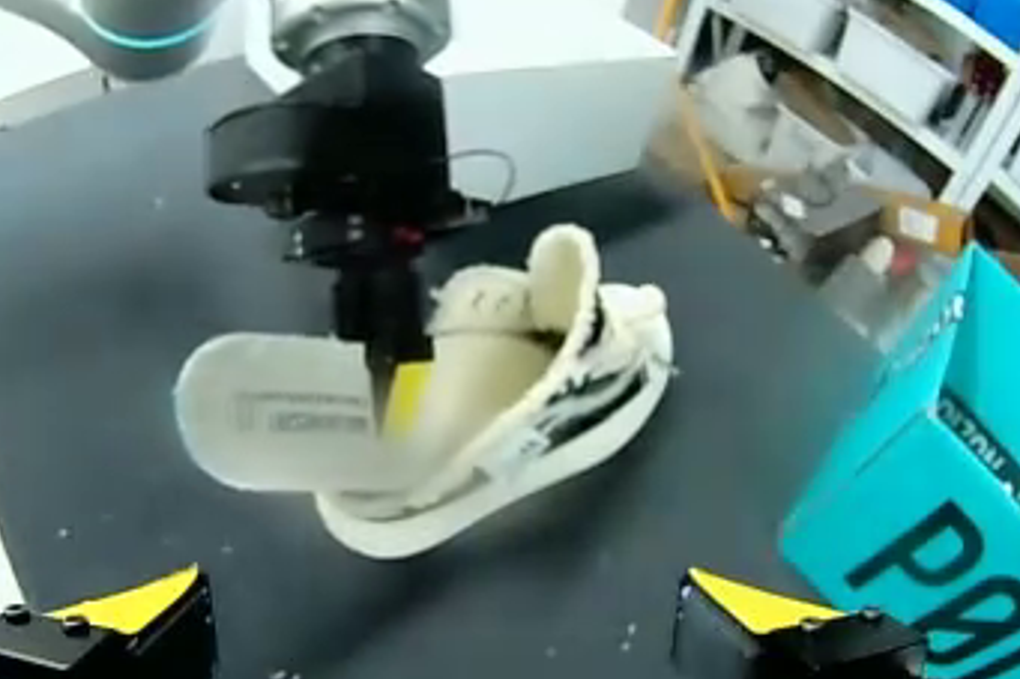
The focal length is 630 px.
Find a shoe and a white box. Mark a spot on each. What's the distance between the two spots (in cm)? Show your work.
Shoe: at (563, 414), depth ~ 33.2 cm
White box: at (904, 79), depth ~ 148.3 cm
Gap in the image plane ~ 167.5 cm
Depth gap = 148.3 - 33.2 = 115.1 cm
Total distance = sqrt(gap in the image plane**2 + depth gap**2) = sqrt(167.5**2 + 115.1**2) = 203.2 cm
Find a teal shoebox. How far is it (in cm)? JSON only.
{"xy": [991, 423], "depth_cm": 42.3}
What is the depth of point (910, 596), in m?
0.289
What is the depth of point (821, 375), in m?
0.485
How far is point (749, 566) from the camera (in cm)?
35.7
